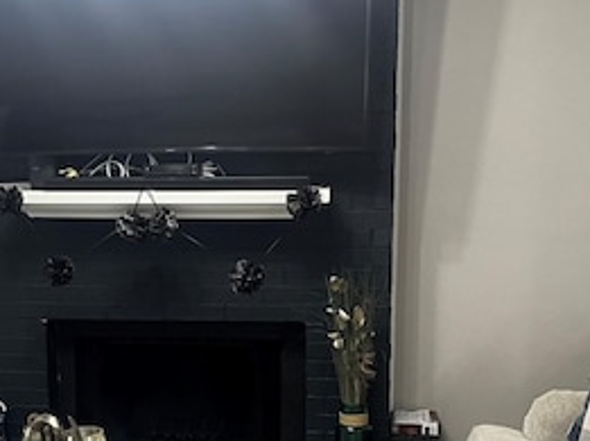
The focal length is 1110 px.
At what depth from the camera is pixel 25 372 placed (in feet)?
15.3

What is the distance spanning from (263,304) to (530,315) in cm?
107

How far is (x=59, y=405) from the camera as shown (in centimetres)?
472

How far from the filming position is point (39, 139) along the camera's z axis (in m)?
4.50

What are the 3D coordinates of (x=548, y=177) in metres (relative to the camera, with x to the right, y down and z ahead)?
(0.98, -0.16, 4.64)

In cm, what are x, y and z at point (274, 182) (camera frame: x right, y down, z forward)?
(-8, -15, 438)

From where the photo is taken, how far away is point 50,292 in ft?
15.2

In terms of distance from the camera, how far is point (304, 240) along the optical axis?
14.8 feet

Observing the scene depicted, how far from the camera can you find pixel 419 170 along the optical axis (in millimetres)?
4631

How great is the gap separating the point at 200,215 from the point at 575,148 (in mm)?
1491

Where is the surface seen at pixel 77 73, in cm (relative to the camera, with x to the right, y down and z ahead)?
(-86, -59, 444)

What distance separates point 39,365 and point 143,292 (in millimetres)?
559

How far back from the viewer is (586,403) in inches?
151

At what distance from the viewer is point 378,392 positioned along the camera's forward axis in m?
4.47

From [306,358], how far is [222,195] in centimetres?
76

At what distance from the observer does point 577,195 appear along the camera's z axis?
4.64 meters

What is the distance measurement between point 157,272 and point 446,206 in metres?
1.20

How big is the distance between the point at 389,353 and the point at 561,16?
4.74 ft
